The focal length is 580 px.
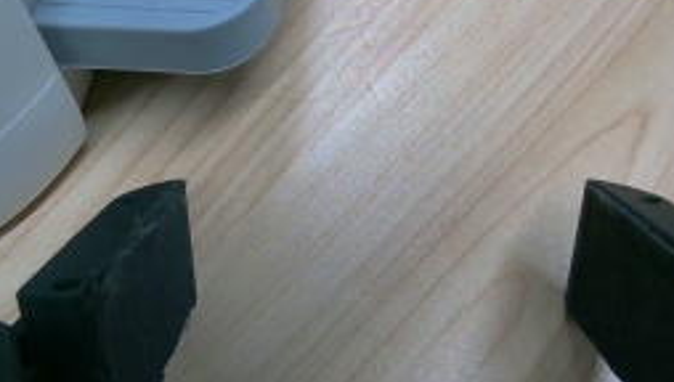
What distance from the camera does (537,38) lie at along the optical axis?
13.4 cm

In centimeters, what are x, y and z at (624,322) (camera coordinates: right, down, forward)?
(4.1, 1.9, 7.9)

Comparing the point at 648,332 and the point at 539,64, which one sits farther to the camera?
the point at 539,64

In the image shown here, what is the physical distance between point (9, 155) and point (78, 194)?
17mm

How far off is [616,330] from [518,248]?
1.15 inches

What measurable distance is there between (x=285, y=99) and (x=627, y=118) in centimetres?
7.3

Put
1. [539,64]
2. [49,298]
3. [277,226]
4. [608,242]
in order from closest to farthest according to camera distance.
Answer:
1. [49,298]
2. [608,242]
3. [277,226]
4. [539,64]

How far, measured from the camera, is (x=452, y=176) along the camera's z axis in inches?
4.55

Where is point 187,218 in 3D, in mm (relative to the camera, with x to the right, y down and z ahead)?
(-24, 5, 92)

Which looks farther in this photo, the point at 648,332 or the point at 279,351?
the point at 279,351

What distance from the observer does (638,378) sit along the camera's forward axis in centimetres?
7.6

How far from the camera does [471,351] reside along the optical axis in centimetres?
9.8

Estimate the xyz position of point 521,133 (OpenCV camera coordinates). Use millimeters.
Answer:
(39, -12, 121)

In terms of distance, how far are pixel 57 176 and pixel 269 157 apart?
4.2 cm

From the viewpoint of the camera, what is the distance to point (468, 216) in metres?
0.111

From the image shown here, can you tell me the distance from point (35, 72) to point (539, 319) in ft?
0.310

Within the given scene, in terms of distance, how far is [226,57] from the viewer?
0.099 meters

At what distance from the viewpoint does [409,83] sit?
5.02 inches

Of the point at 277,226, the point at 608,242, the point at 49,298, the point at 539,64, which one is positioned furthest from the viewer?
the point at 539,64

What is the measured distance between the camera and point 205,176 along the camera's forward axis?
0.380ft

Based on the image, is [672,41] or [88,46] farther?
[672,41]

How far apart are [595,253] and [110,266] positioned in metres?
0.069

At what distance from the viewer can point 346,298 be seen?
0.338 ft
